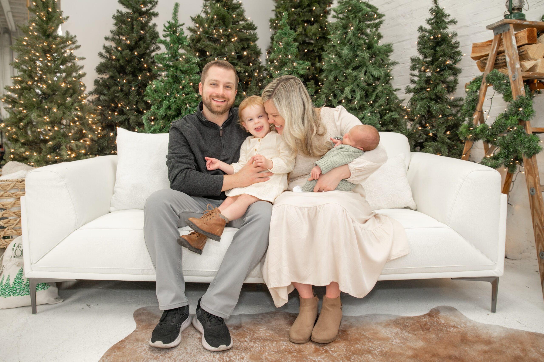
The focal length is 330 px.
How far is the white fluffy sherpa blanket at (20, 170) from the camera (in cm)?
308.2
